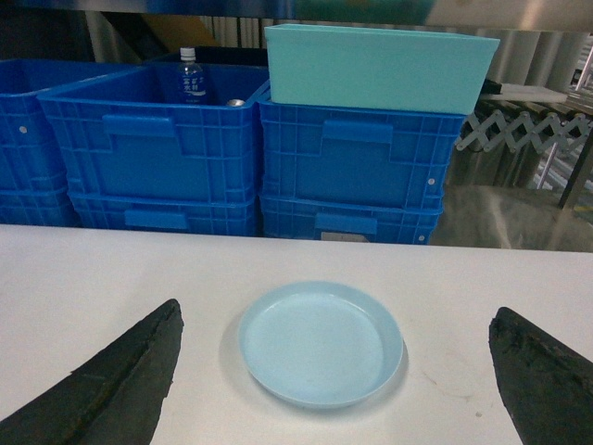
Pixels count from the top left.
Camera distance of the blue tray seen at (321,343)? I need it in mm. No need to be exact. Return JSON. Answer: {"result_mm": 428}
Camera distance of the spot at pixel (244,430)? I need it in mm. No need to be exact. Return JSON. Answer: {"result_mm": 335}
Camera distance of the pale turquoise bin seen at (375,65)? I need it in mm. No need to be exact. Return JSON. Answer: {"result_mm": 511}
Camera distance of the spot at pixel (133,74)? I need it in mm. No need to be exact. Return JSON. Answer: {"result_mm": 800}
